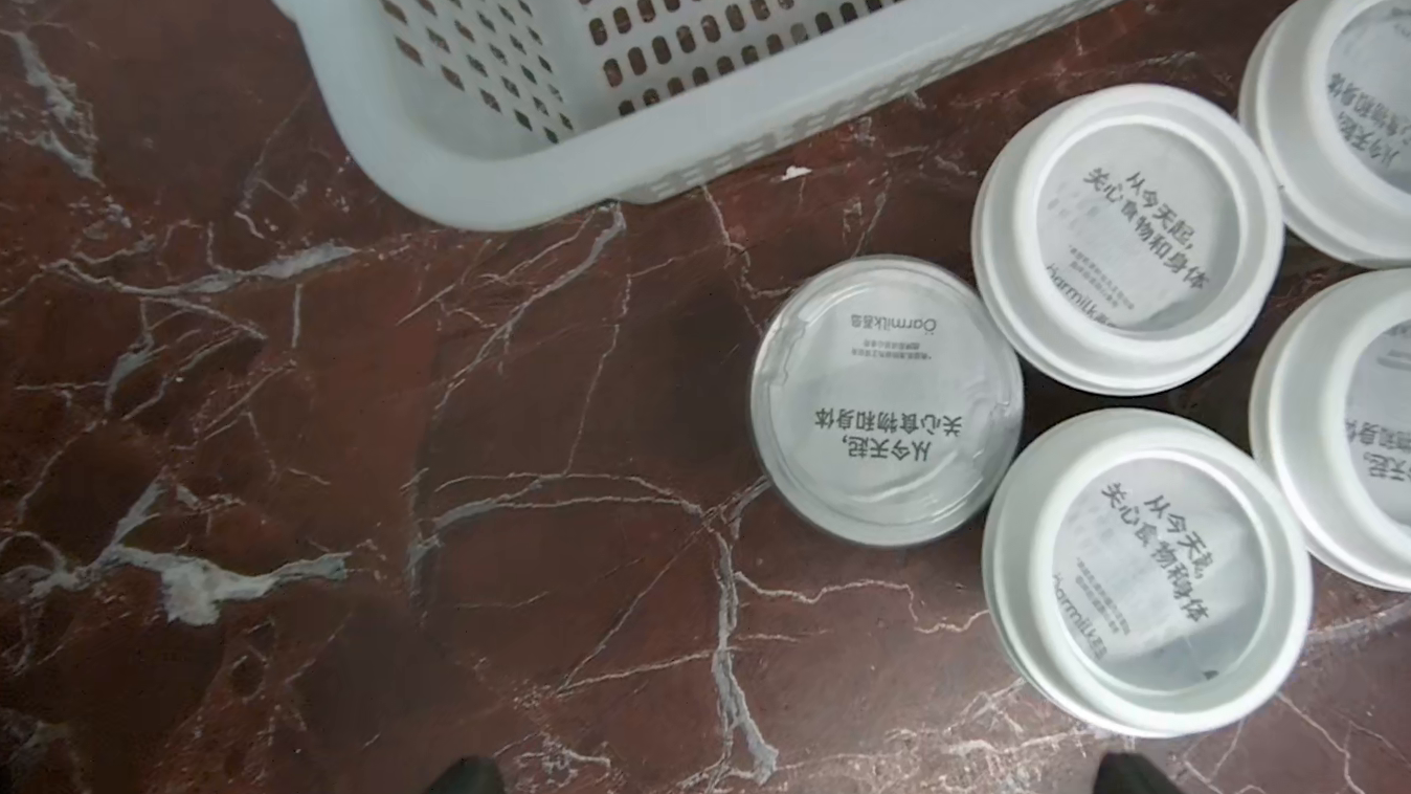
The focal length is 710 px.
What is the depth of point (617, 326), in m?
0.250
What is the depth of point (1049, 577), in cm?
15.8
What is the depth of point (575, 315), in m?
0.250
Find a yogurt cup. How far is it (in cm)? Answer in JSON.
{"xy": [885, 386], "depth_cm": 18.9}
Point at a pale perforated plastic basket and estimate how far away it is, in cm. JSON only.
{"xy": [591, 19], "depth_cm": 25.6}
